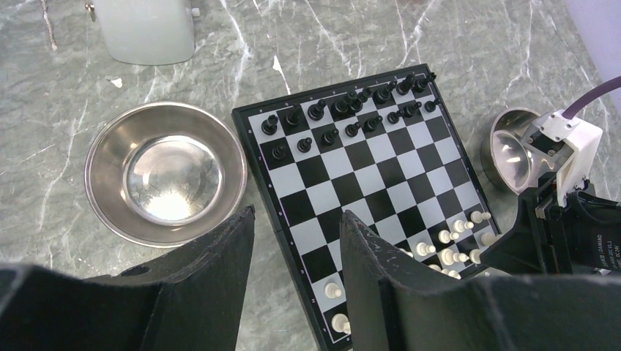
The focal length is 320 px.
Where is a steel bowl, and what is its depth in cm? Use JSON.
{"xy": [167, 168], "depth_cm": 32.5}
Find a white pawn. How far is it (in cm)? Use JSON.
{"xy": [332, 292], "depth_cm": 33.2}
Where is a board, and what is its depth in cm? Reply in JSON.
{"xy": [393, 173], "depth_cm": 38.7}
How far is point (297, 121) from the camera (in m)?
0.358
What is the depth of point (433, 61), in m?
0.469
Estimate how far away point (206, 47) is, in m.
0.369
